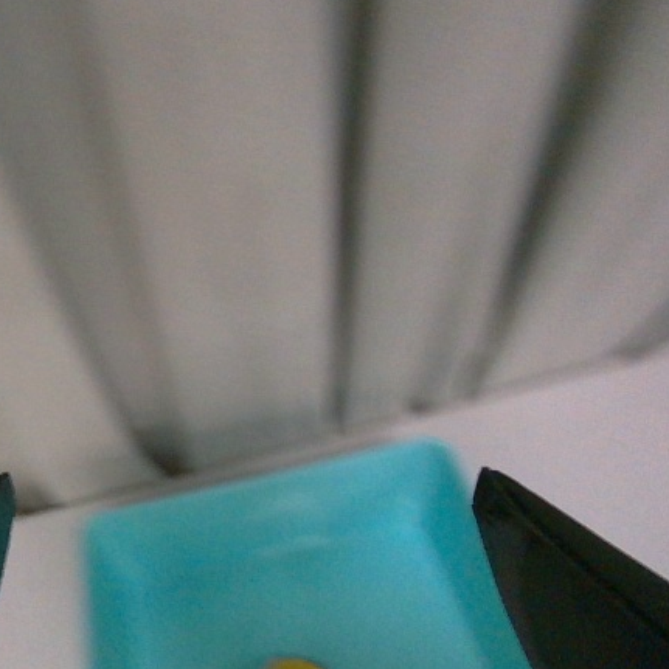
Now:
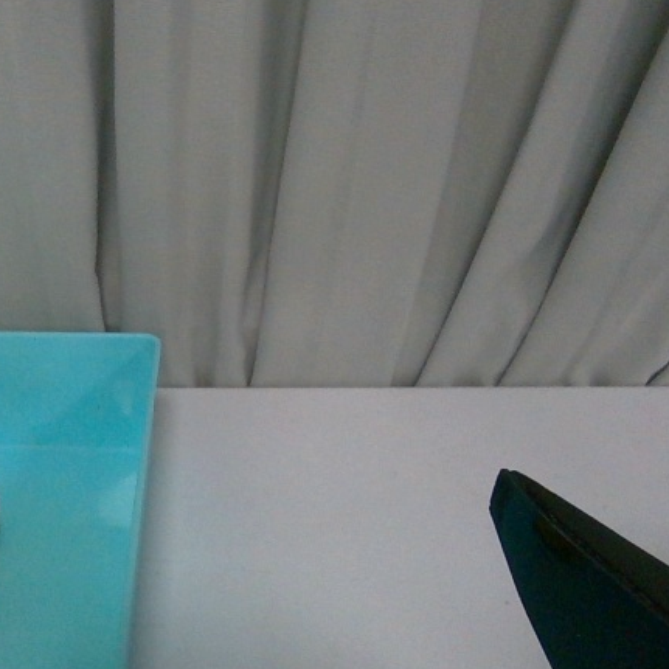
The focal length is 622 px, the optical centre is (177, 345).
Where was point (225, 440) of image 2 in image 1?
hidden
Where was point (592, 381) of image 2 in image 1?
out of view
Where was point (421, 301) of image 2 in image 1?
out of view
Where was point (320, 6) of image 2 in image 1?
out of view
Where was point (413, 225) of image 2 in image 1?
out of view
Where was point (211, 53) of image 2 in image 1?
[521, 156]
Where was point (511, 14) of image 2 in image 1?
out of view
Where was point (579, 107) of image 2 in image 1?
out of view
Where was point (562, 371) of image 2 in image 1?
out of view
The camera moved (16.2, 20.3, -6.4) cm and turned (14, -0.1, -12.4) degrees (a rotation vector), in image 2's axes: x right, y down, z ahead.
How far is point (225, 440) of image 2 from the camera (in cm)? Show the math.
Same point in image 1: hidden, so can't triangulate
Estimated depth: about 49.0 cm
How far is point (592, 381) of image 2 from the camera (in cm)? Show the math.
Same point in image 1: out of view, so can't triangulate
Estimated depth: about 54.7 cm
